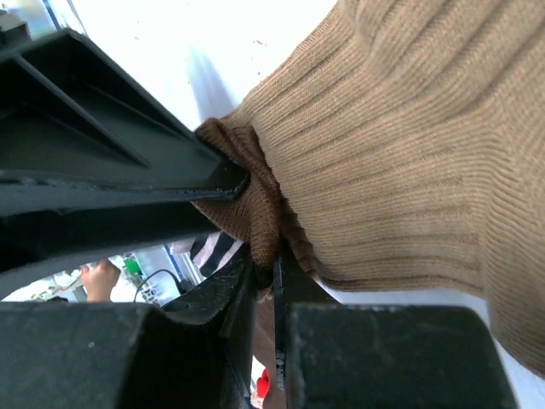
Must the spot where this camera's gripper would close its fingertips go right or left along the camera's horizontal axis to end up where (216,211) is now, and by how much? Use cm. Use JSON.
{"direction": "left", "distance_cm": 2.1}

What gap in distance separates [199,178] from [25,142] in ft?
0.171

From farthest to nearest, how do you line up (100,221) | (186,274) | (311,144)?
(186,274) > (100,221) > (311,144)

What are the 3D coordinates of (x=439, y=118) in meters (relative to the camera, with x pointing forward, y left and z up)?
(0.071, -0.034, 0.018)

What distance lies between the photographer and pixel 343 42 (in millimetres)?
82

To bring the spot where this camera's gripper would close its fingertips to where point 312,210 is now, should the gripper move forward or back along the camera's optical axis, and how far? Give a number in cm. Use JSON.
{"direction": "back", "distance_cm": 3.5}

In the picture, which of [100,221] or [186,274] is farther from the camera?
[186,274]

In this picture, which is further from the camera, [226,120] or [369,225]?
[226,120]

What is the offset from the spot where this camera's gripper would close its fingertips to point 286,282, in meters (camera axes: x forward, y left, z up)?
(-0.056, -0.007, -0.004)

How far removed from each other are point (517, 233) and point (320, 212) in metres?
0.057

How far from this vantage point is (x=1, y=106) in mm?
102

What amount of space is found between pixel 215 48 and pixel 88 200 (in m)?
0.077

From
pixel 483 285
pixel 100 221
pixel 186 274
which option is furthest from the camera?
pixel 186 274

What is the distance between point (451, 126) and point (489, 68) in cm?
1.4

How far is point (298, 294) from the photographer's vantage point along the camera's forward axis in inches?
3.31

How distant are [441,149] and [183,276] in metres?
0.361

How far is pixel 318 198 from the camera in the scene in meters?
0.110

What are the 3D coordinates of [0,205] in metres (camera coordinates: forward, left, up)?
(0.090, 0.076, -0.001)

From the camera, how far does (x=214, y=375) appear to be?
0.219 ft

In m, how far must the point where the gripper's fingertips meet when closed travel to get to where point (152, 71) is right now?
0.132

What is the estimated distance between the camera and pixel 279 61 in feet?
0.351

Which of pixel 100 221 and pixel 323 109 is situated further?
pixel 100 221

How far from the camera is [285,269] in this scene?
103 mm

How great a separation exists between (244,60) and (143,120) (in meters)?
0.043

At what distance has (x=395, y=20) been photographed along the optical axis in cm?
6.6

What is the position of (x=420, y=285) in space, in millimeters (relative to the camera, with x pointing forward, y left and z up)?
(97, -41, -24)

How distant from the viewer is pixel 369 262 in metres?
0.108
